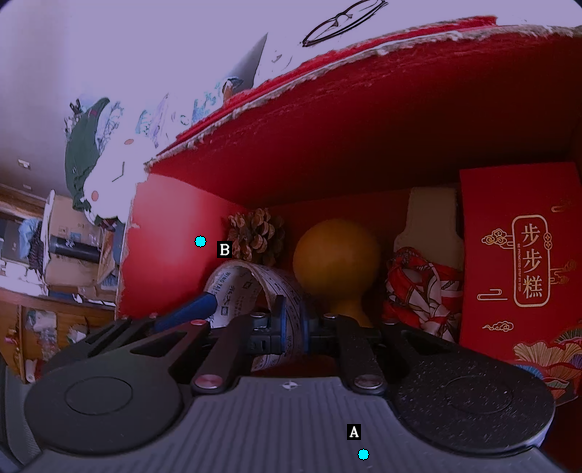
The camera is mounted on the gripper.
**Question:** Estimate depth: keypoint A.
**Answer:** 1.3 inches

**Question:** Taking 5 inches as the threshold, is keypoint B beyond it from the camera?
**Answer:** yes

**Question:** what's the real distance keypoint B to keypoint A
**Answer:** 8.7 inches

